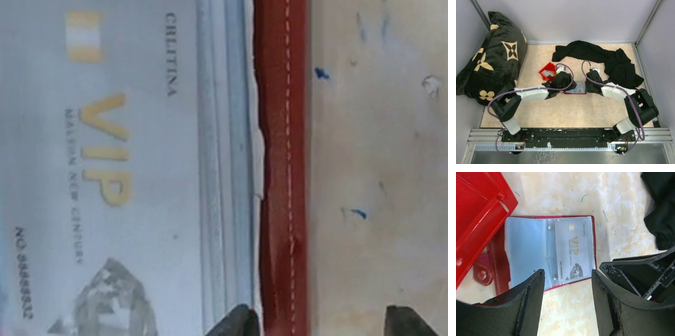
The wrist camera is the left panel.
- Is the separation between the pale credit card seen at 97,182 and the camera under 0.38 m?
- Yes.
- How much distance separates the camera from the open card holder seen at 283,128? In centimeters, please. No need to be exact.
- 16 cm.
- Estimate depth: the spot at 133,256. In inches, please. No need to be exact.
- 7 in.
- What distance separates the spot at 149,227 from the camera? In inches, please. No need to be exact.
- 6 in.
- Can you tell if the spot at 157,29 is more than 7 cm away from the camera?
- Yes.
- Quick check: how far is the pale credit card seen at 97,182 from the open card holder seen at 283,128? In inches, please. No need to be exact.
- 2 in.
